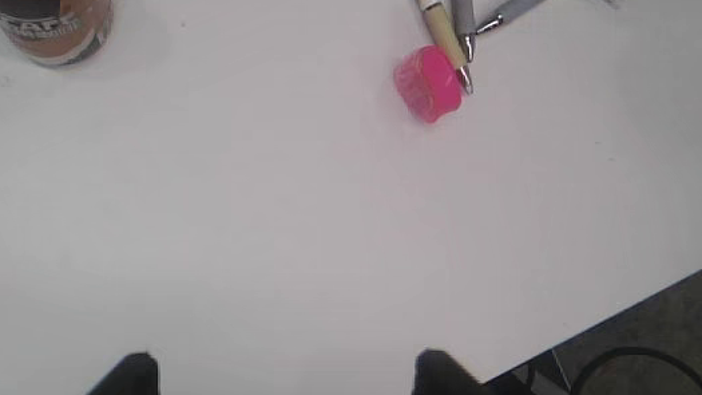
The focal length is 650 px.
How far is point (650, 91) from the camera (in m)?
0.405
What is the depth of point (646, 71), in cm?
40.6
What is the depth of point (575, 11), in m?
0.402
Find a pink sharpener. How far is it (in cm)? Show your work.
Location: (424, 76)
Opposite edges: (410, 54), (445, 112)
Span in pixels = √((445 − 410)² + (112 − 54)²) = 68 px
True span ≈ 3.7 cm
Depth = focal length × true span ÷ span in pixels = 650 × 3.7 ÷ 68 = 35.4 cm
